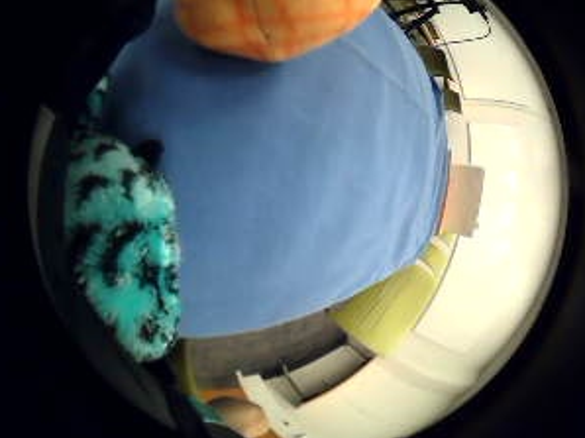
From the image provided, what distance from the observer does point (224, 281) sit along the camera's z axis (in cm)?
7.6

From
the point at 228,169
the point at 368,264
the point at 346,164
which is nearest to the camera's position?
the point at 228,169

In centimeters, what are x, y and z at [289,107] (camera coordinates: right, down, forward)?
(-0.2, -5.8, 6.4)

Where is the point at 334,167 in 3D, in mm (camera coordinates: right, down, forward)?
(27, -33, 90)

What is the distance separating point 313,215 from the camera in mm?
92

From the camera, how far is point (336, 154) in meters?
0.088

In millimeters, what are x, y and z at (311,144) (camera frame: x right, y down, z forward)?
(10, -42, 77)

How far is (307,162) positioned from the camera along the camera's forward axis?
0.079 meters

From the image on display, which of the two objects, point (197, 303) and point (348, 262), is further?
point (348, 262)

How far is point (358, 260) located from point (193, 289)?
136 millimetres

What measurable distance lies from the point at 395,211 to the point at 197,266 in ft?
0.629

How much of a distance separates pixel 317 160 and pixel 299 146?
1.4 cm

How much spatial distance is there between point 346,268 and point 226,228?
109 millimetres

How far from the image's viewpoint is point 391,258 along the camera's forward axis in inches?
7.26

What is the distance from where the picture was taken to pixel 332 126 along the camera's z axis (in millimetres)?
81

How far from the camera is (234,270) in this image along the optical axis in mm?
77

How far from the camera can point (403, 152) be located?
13.3 centimetres

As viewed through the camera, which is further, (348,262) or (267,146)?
(348,262)

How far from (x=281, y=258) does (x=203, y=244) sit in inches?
1.79

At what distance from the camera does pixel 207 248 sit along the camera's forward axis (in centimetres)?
6.6

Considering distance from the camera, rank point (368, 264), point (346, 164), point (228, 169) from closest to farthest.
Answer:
point (228, 169) → point (346, 164) → point (368, 264)

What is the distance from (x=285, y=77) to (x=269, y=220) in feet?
0.260

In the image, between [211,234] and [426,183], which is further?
[426,183]
